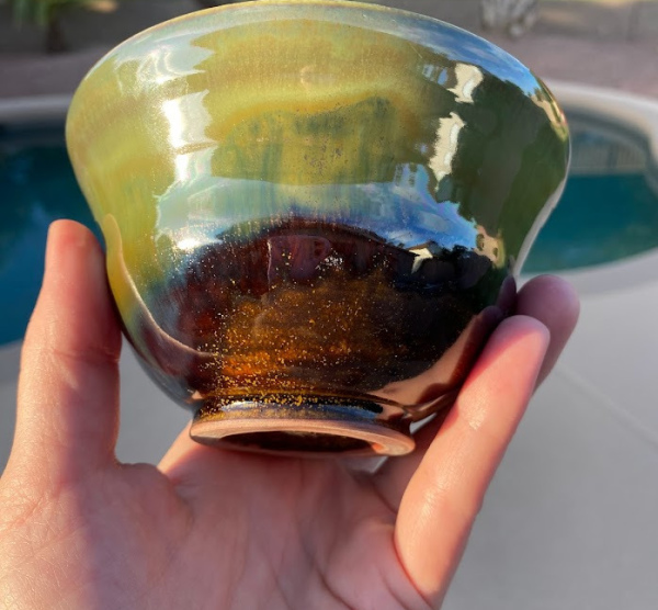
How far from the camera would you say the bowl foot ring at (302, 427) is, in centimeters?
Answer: 25.7 cm
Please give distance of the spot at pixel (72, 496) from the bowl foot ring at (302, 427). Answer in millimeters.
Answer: 66 mm
